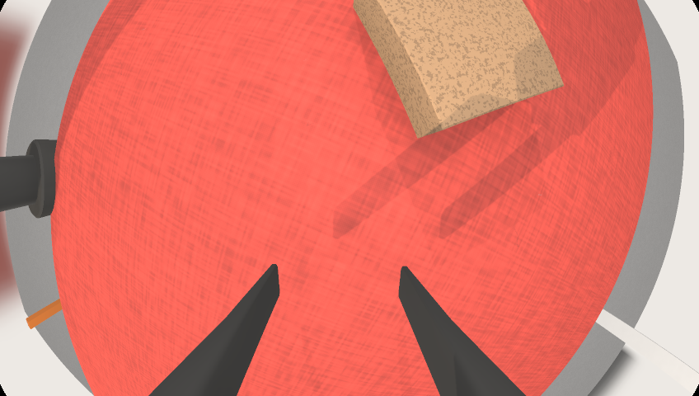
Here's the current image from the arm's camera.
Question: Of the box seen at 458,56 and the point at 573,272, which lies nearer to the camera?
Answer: Looks like the box seen at 458,56.

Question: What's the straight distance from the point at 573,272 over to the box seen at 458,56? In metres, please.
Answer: ~0.212m

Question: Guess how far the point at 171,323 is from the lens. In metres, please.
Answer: 0.146m or so.

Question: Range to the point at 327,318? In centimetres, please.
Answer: Approximately 14.7cm.

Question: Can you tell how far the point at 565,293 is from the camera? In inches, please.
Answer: I'd say 6.1in.

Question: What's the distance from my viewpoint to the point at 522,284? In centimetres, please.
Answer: Close to 14.9cm.

